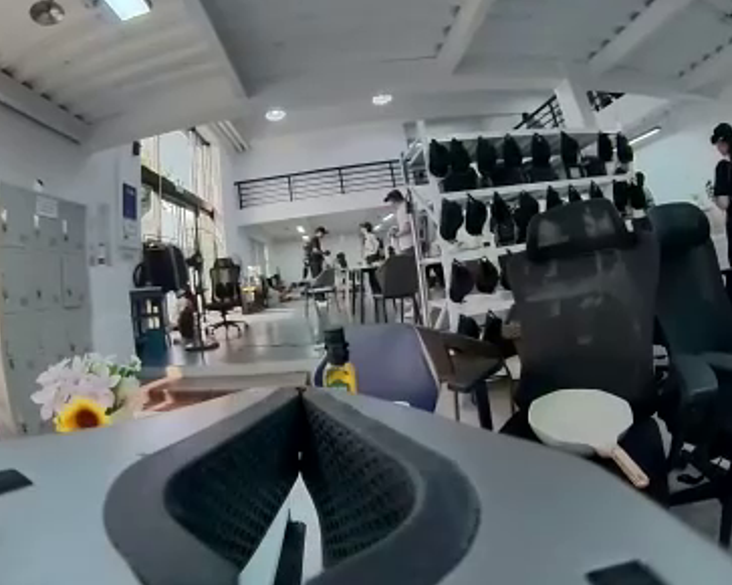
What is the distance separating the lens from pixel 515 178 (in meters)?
2.152

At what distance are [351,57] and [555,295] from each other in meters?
2.534

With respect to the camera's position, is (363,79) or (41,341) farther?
(363,79)

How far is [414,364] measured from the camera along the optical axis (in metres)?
1.065

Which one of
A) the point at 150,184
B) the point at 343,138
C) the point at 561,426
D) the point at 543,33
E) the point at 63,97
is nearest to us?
the point at 561,426

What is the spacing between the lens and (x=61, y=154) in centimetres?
186.3

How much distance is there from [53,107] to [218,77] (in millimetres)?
1686

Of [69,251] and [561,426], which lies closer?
[561,426]

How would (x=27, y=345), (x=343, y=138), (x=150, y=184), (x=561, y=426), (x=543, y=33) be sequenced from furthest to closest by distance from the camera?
(x=343, y=138)
(x=150, y=184)
(x=543, y=33)
(x=27, y=345)
(x=561, y=426)

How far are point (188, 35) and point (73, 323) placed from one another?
8.003ft

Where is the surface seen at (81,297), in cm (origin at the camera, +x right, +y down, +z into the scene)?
(-226.6, 13.2, 183.6)

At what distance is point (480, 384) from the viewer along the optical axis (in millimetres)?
864

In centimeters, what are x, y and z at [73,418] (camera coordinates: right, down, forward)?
(-43.6, 22.1, 33.6)

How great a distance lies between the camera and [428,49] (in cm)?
228.8

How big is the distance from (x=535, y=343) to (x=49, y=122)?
3862mm

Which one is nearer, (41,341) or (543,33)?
(41,341)

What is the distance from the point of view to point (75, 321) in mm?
1764

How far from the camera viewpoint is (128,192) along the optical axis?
117.79 inches

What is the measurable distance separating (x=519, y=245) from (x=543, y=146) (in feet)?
2.574

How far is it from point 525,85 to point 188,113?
3363 mm

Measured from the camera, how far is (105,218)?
261.2cm

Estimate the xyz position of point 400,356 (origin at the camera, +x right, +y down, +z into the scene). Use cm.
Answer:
(12.2, 22.3, 109.9)

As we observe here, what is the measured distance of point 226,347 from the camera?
11.009ft
